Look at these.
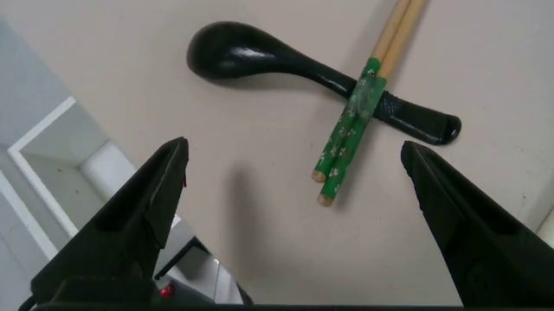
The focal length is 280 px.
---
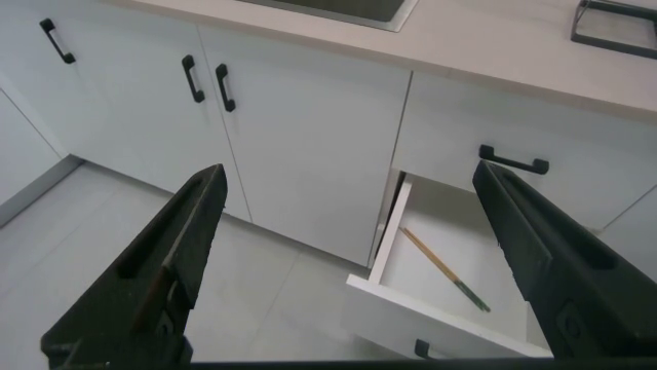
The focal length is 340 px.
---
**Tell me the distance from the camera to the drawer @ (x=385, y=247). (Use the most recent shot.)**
About 593 mm.

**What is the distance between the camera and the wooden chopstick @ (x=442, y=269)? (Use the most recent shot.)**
About 715 mm.

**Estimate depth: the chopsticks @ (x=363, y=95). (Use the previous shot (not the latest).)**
About 176 mm.

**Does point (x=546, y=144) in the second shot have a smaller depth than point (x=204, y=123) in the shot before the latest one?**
No.

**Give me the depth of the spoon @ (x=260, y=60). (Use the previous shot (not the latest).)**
About 183 mm.

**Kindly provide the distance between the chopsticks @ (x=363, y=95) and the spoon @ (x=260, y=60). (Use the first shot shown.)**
About 69 mm.

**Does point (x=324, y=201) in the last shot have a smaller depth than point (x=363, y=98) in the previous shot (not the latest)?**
No.

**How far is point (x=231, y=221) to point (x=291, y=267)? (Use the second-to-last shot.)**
About 47 mm.

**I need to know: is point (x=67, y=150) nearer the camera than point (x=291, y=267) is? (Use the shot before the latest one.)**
No.

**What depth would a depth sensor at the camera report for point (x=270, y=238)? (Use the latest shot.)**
About 1150 mm.

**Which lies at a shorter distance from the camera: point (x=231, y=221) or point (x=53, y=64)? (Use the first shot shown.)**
Point (x=231, y=221).

